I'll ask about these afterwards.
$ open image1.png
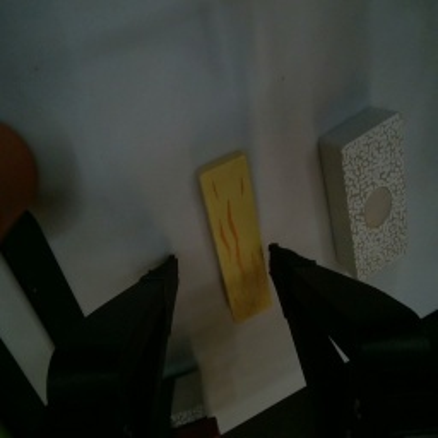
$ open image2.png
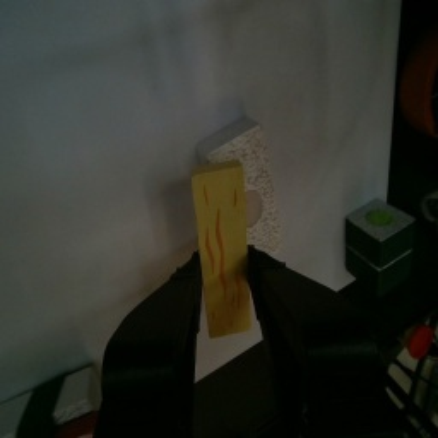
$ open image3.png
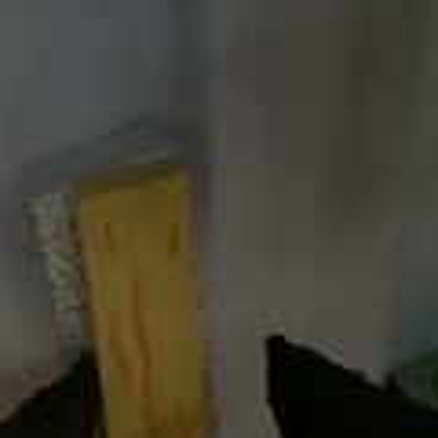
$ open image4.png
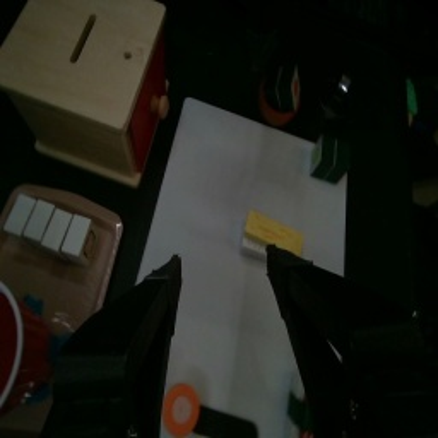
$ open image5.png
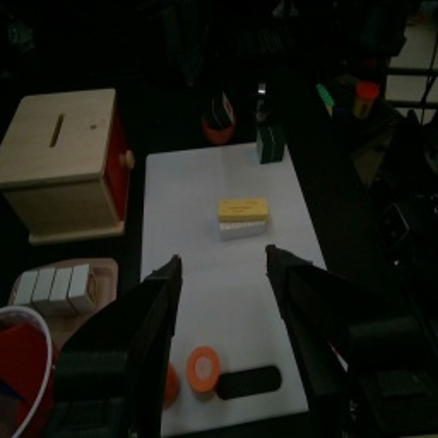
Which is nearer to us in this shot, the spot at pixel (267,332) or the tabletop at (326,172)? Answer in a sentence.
Depth-wise, of the spot at pixel (267,332) and the tabletop at (326,172), the nearer is the spot at pixel (267,332).

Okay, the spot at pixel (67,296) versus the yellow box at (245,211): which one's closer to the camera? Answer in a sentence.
Checking the spot at pixel (67,296) against the yellow box at (245,211), the one with less depth is the spot at pixel (67,296).

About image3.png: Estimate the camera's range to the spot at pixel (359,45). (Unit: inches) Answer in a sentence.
From where the picture was taken, the spot at pixel (359,45) is about 6.2 inches away.

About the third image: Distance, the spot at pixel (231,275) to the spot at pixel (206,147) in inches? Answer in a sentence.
The spot at pixel (231,275) and the spot at pixel (206,147) sit about 1.2 inches from each other.

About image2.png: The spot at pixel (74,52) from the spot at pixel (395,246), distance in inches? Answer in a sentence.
The vector from the spot at pixel (74,52) to the spot at pixel (395,246) has a length of 8.4 inches.

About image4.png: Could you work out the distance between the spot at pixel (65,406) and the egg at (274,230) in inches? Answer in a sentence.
Taking depth into account, the spot at pixel (65,406) and the egg at (274,230) are 11.4 inches apart.

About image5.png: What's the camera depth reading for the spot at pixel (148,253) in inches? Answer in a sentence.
The camera's distance to the spot at pixel (148,253) comes out to 15.3 inches.

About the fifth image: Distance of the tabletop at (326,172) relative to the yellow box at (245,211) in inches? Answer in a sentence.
The distance separating the yellow box at (245,211) and the tabletop at (326,172) is roughly 6.7 inches.

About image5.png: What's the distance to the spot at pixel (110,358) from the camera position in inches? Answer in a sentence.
The camera is separated from the spot at pixel (110,358) by 2.8 inches.

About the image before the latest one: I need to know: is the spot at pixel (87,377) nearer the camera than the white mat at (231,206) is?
yes

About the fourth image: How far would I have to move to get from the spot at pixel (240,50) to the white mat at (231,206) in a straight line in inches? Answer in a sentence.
Measured in 3D, the distance from the spot at pixel (240,50) to the white mat at (231,206) is 8.1 inches.

